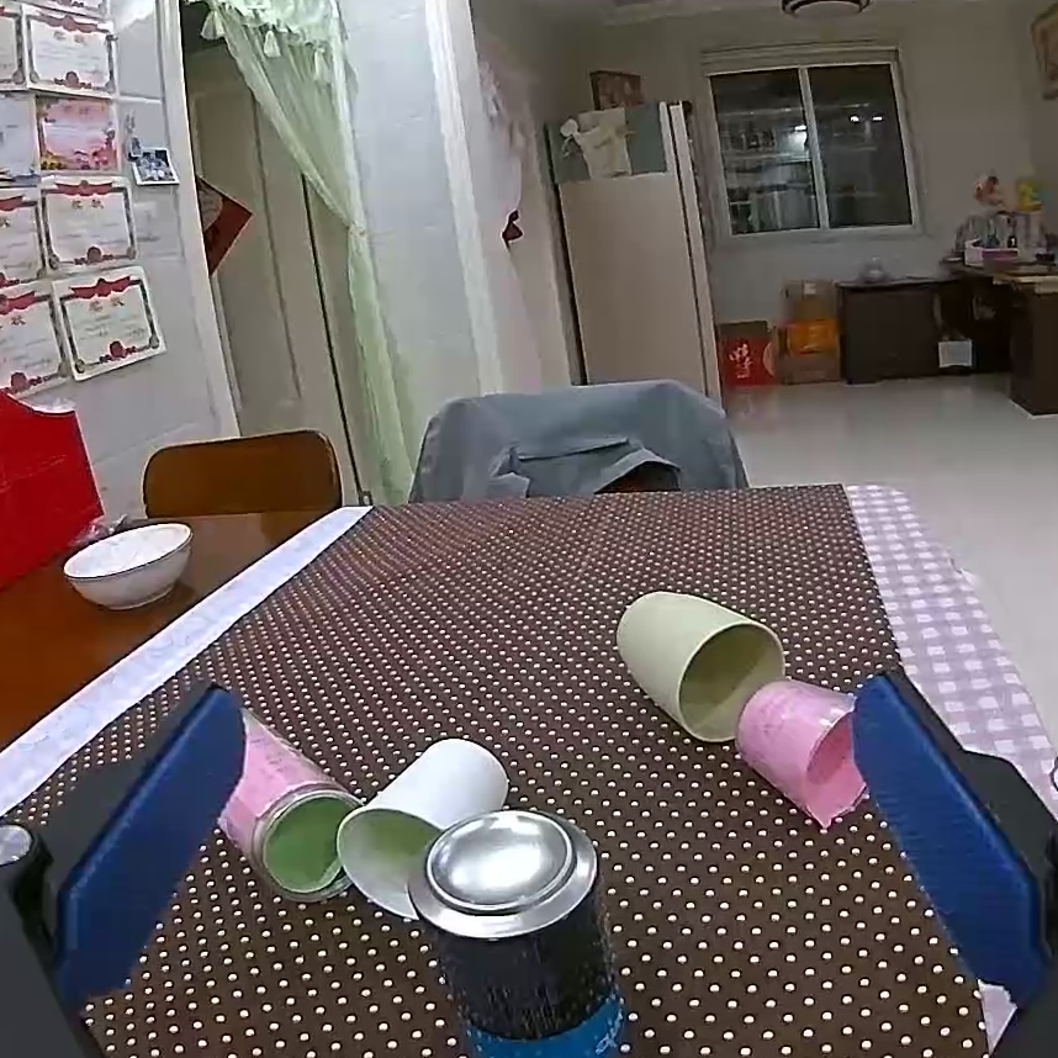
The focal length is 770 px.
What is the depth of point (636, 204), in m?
3.852
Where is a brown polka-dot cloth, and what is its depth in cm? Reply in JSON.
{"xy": [807, 1017], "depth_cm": 24.1}
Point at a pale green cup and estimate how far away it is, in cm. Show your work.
Position in the image: (691, 655)
Edge pixels: (656, 703), (731, 610)
Size in the image = sqrt((731 - 656)^2 + (703 - 610)^2) = 119 px
True size ≈ 7.2 cm
Distance = focal length * true size / size in the image = 770 * 7.2 / 119 = 46.6 cm
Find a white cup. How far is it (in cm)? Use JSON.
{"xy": [458, 783], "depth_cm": 35.6}
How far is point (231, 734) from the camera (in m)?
0.107
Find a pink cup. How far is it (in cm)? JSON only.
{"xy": [793, 733], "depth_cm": 36.1}
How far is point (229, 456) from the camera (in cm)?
127.2
